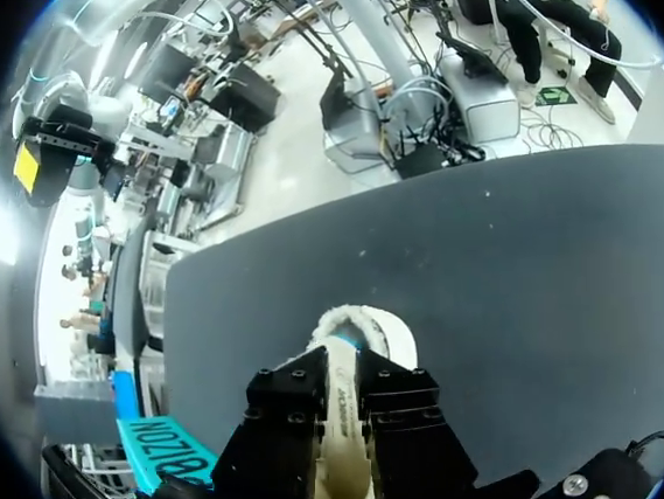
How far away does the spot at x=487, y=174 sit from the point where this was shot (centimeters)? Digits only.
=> 18.0
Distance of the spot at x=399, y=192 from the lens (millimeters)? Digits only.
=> 226
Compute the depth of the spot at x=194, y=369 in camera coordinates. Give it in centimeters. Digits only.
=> 36.8
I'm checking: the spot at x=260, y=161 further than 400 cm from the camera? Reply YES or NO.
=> NO.
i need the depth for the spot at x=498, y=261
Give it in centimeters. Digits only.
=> 16.0
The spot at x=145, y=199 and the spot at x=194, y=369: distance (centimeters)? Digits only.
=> 384.1
